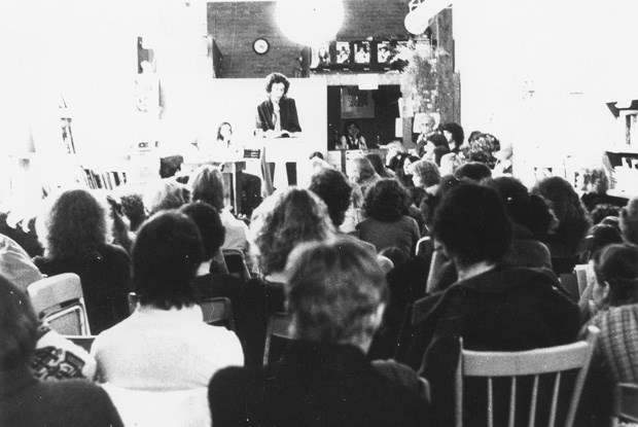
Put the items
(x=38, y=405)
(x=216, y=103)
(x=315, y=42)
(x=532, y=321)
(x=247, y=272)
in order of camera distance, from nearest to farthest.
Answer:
1. (x=38, y=405)
2. (x=532, y=321)
3. (x=247, y=272)
4. (x=315, y=42)
5. (x=216, y=103)

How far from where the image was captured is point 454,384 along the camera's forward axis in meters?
1.94

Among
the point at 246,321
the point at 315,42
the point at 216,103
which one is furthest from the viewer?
the point at 216,103

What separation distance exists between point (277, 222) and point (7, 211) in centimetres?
246

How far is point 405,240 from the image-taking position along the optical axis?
14.8 feet

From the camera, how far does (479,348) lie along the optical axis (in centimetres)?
219

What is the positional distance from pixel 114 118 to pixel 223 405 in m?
7.18

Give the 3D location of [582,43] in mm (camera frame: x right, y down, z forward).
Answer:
(2321, -1493, 7078)

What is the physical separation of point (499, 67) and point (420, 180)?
4795 millimetres

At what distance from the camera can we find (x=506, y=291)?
2.25 meters

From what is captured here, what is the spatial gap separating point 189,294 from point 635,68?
487 centimetres

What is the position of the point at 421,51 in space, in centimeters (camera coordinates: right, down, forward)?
(156, -246, 1227)

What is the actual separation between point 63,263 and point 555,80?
579 cm

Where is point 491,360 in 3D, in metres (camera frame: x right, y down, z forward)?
(0.41, 0.35, 1.93)

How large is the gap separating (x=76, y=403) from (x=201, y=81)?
1233 centimetres

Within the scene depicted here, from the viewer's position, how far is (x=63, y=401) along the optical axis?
1469 mm

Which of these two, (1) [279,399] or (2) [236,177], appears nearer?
(1) [279,399]

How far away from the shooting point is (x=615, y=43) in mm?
6332

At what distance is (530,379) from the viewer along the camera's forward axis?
2.15m

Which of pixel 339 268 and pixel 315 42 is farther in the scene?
pixel 315 42

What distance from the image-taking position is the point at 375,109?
15672mm

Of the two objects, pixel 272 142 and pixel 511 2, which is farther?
pixel 511 2

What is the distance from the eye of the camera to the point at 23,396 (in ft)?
4.78
